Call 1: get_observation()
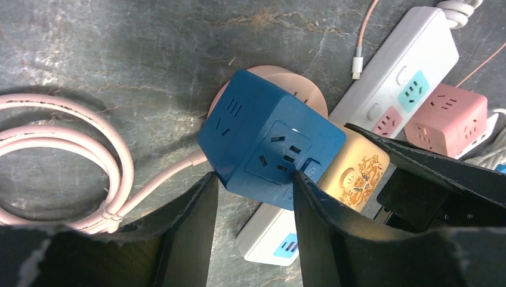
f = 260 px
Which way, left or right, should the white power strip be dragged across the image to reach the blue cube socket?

left

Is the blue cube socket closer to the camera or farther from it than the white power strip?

closer

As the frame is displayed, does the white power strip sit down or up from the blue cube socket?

up

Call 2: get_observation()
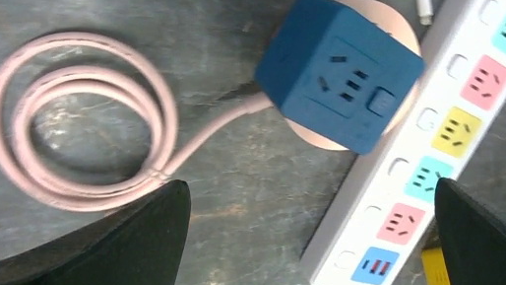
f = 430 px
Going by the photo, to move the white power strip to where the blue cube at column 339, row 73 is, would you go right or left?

left

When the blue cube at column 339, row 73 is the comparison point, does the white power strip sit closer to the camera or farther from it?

farther

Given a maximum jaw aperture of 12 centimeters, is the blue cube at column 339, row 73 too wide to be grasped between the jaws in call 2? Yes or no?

no

